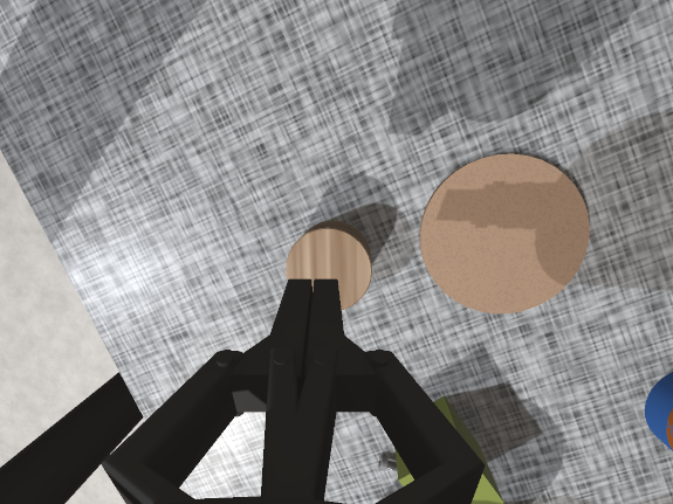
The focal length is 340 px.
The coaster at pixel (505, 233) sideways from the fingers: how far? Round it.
10 centimetres right

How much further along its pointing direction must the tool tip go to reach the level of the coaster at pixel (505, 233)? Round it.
7 centimetres

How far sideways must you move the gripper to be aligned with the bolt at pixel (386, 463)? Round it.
4 centimetres right

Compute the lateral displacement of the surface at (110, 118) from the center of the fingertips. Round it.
13 centimetres left

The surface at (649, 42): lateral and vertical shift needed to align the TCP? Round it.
17 centimetres right / 8 centimetres up

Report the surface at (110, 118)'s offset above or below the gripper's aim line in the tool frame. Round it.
4 centimetres up

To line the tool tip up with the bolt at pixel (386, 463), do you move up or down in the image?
down

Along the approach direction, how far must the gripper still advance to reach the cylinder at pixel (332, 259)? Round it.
5 centimetres

